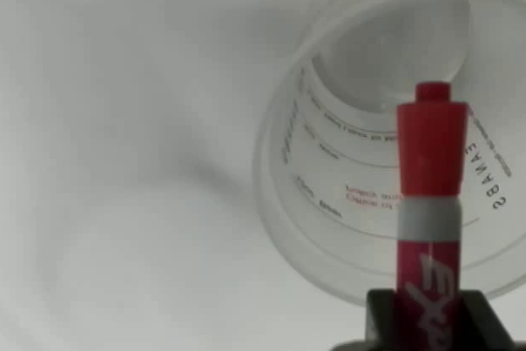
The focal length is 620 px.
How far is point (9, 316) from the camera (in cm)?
33.6
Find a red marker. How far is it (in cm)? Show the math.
Position in the image: (431, 119)
Edge pixels: (397, 249), (459, 251)
Size in pixels = sqrt((459 - 397)**2 + (251 - 249)**2) = 62 px
Actual size ~ 1.5 cm
Distance from the camera = focal length * actual size / size in pixels = 620 * 1.5 / 62 = 15.0 cm
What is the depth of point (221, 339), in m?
0.350
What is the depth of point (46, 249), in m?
0.308
